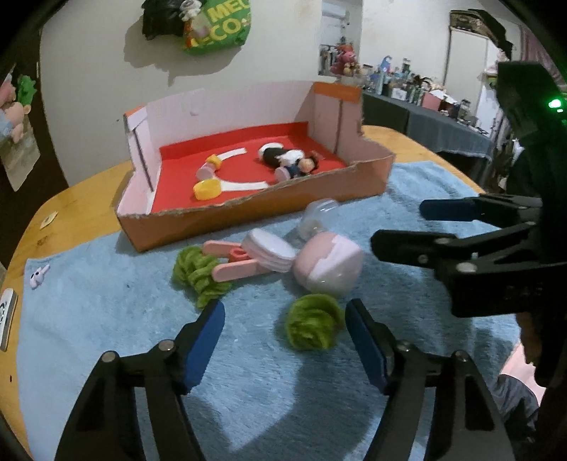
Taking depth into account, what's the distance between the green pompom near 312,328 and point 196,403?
8.4 centimeters
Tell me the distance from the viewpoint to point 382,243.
11.5 centimeters
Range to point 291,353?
12.1 centimeters
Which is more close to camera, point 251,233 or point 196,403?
point 196,403
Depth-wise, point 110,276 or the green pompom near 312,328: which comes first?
the green pompom near 312,328
